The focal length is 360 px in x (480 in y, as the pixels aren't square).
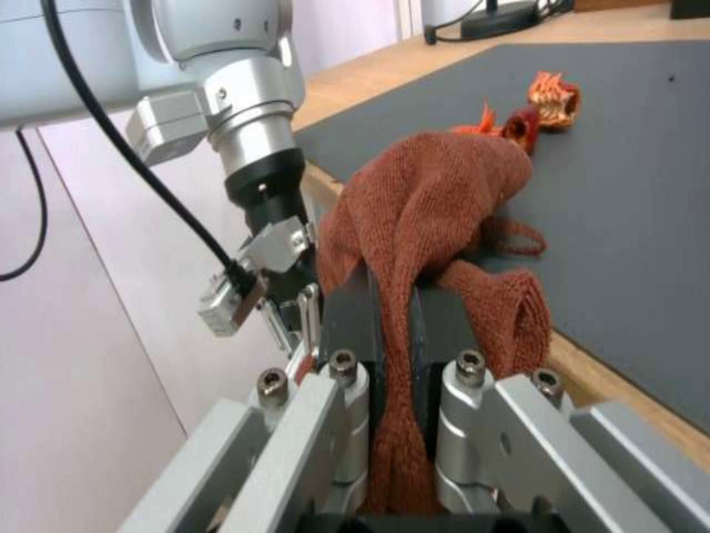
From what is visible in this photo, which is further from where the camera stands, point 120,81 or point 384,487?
point 120,81

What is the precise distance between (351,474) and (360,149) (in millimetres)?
322

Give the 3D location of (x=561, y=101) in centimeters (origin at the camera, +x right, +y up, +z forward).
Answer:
(18.9, 11.5, 33.2)

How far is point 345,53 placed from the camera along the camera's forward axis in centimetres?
105.4

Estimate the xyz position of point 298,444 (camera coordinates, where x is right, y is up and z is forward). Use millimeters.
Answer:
(-11, -24, 66)

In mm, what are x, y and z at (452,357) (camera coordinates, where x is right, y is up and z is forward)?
(25, -17, 93)

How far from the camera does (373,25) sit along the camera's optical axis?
1071 mm

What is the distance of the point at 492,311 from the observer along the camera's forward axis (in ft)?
0.398

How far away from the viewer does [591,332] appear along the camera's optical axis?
158mm

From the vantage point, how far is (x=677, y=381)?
13.4 centimetres

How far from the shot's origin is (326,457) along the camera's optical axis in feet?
0.241

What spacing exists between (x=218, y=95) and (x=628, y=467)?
0.902ft

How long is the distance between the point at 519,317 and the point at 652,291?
0.309 feet

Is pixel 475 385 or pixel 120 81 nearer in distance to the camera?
pixel 475 385

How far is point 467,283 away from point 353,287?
39 millimetres

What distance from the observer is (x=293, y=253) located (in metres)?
0.275

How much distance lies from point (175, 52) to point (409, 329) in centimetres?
27.0

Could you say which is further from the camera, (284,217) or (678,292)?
(284,217)

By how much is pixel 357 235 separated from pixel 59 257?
69.8 cm

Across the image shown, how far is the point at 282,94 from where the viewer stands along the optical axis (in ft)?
0.913

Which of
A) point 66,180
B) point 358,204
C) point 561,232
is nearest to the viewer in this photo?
point 358,204

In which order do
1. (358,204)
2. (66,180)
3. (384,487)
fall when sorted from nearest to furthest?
(384,487)
(358,204)
(66,180)

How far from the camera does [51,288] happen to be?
615 mm
